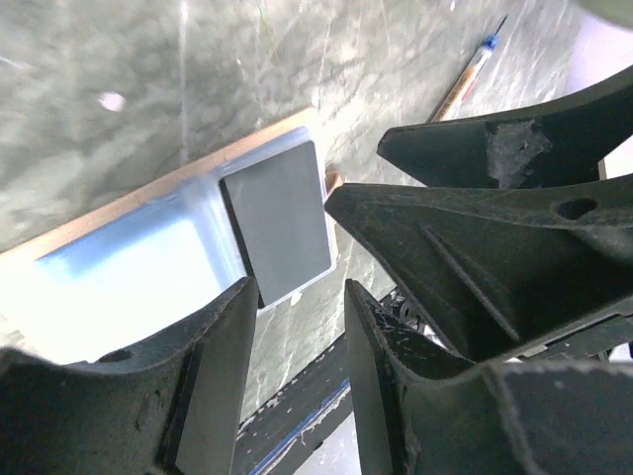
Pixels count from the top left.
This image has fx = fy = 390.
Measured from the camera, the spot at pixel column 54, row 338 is 15.8 centimetres away.
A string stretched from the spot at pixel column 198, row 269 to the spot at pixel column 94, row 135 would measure 7.7 centimetres.
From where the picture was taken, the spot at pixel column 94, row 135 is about 13.9 centimetres away.
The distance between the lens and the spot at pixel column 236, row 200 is 18.5 centimetres.
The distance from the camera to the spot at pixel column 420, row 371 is 6.6 centimetres.
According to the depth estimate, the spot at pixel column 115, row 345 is 17.8 centimetres from the camera.
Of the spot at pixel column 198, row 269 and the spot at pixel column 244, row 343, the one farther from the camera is the spot at pixel column 198, row 269.
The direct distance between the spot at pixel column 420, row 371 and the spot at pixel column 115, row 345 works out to 15.9 centimetres.
